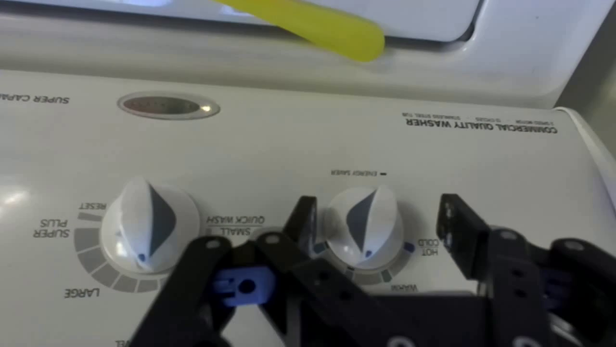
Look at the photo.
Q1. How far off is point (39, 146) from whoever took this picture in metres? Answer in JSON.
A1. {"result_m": 0.160}

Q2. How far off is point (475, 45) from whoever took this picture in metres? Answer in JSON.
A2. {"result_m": 0.225}

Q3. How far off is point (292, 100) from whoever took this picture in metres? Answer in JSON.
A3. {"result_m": 0.197}

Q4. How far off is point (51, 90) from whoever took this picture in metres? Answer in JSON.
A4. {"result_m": 0.172}

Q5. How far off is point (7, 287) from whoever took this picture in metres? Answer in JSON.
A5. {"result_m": 0.139}

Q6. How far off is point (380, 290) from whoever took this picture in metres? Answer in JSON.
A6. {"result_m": 0.164}

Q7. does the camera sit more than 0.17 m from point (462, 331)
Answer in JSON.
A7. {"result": false}

